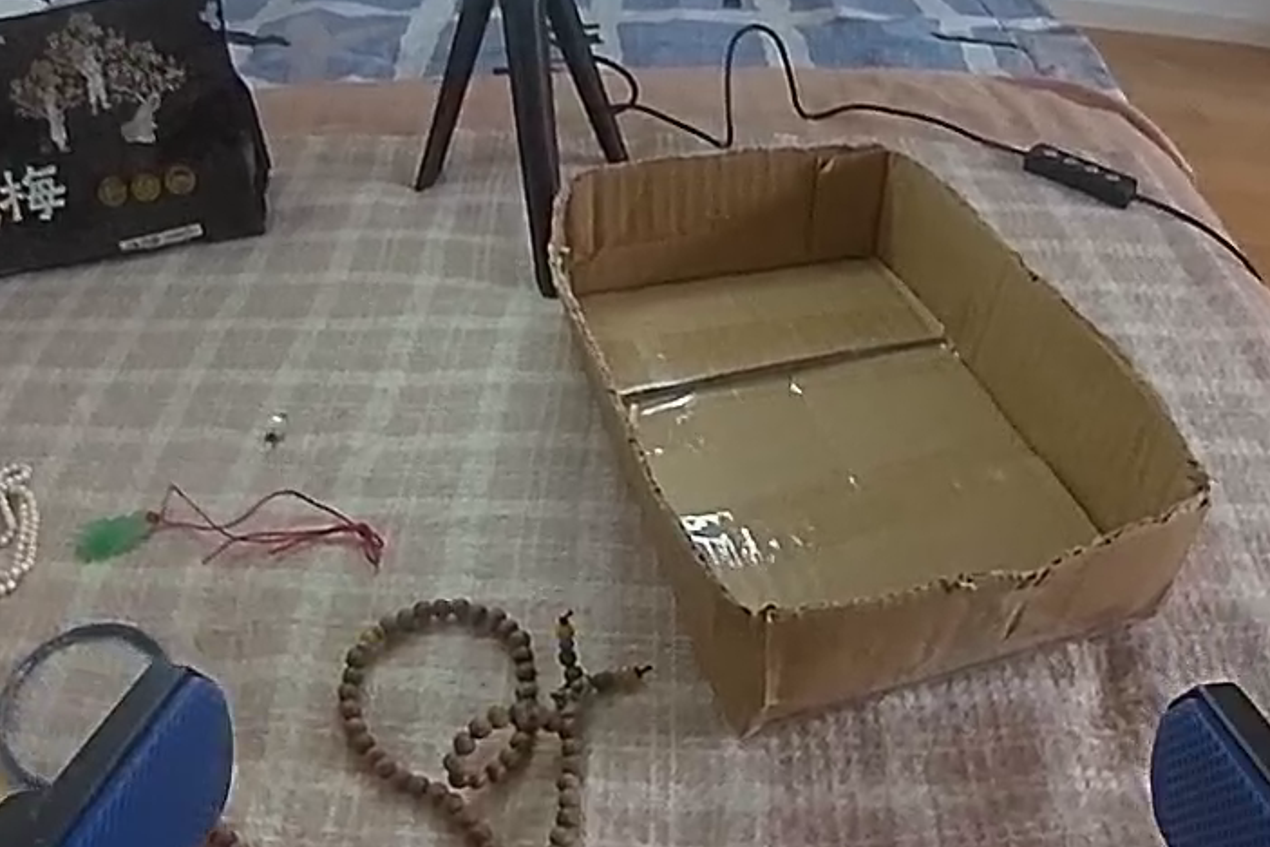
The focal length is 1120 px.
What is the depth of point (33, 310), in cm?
50.6
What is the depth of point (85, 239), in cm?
53.6
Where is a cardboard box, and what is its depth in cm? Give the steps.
Pixel: (900, 469)
Opposite edges: (636, 477), (1077, 312)
Apparent span = sqrt((1077 - 636)**2 + (477 - 312)**2) = 471 px
Actual span ~ 18.0 cm
Depth = focal length * actual span / apparent span = 1120 * 18.0 / 471 = 42.8 cm
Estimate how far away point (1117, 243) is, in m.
0.570
